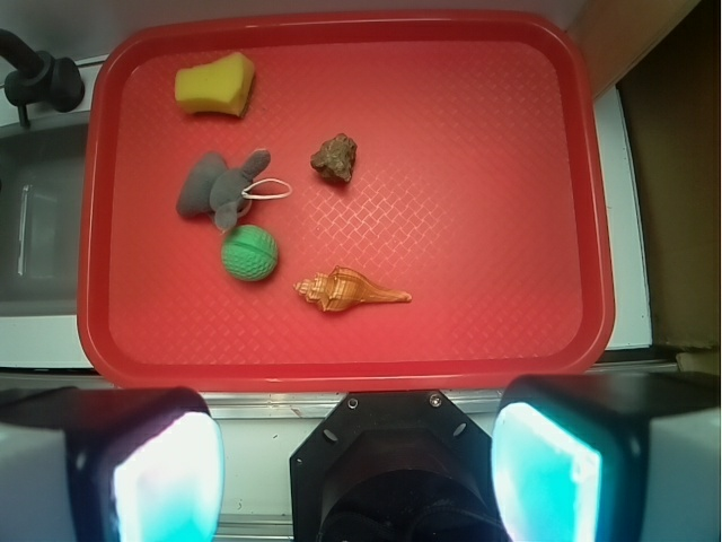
object width the yellow sponge at (x=214, y=87) = 4 cm
true length of the yellow sponge at (x=214, y=87) = 6 cm
width across the green ball at (x=249, y=252) = 4 cm
the grey plush toy at (x=219, y=186) camera distance = 26 cm
the small brown rock at (x=335, y=157) measured width = 4 cm
camera range to the tan seashell at (x=346, y=291) = 26 cm
